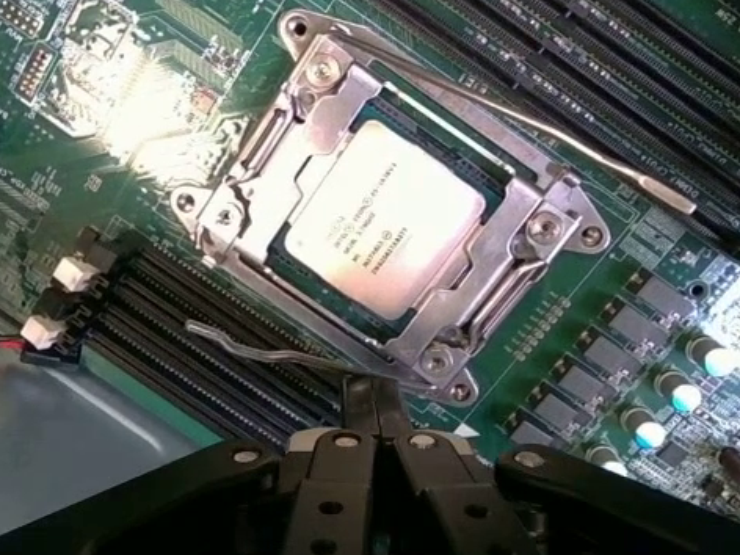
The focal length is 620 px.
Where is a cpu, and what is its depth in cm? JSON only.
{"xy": [383, 218], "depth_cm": 15.8}
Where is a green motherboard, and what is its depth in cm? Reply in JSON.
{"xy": [135, 24], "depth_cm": 16.3}
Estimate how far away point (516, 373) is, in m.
0.171
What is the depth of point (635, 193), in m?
0.157
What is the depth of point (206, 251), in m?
0.171
